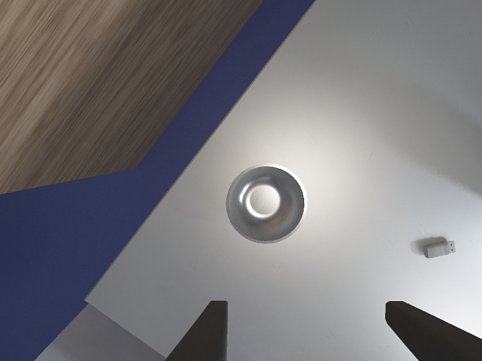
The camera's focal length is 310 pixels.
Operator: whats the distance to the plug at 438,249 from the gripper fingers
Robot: Roughly 33.9 centimetres.
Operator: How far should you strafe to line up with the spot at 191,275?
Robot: It's 7.9 centimetres left.
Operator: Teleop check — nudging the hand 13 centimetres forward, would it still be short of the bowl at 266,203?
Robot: Yep.
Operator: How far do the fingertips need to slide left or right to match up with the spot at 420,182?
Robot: Estimate: 20.0 centimetres right.
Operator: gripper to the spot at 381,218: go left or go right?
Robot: I'd say right.
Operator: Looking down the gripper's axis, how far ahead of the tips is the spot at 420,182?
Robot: 25.9 centimetres from the fingertips.
